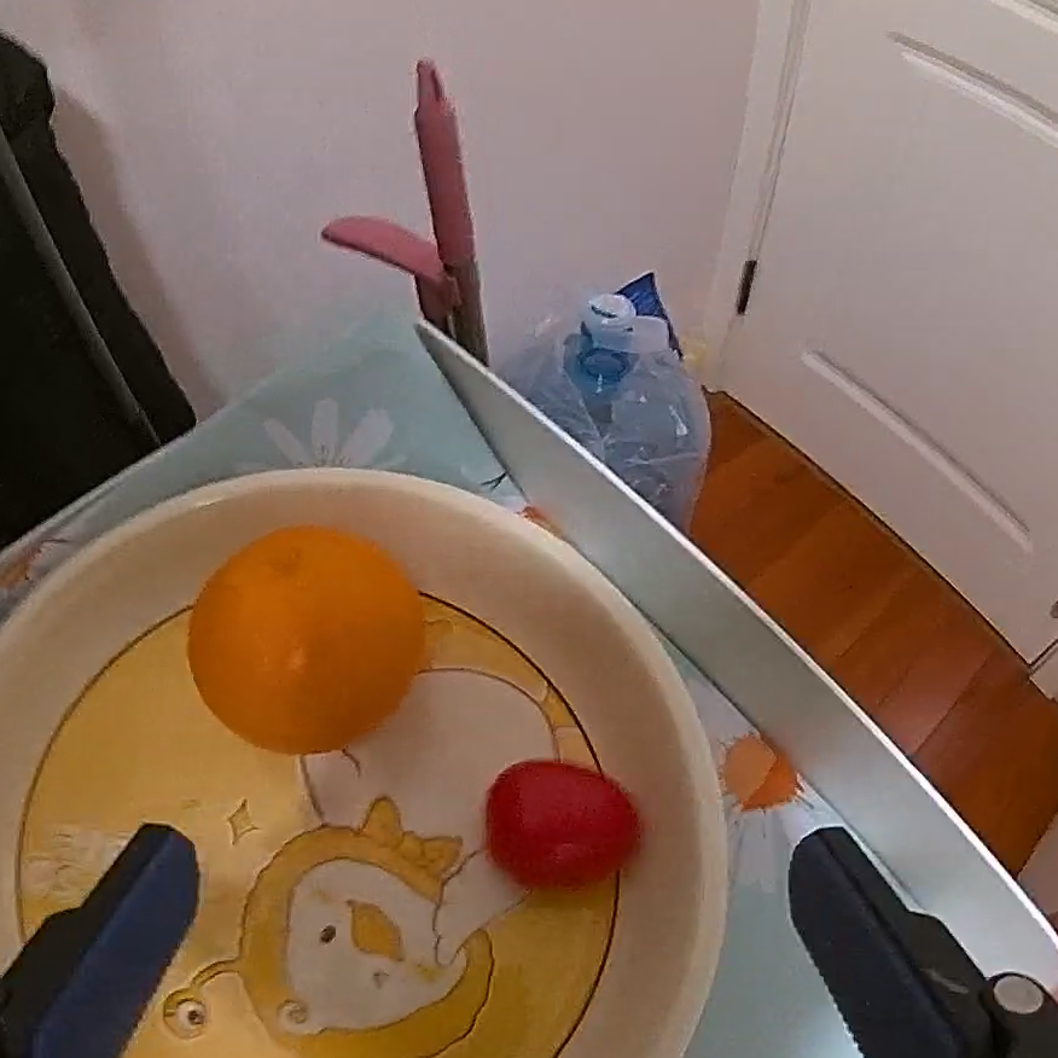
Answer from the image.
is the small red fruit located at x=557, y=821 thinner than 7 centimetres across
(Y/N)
Y

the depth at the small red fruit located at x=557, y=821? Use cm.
15.5

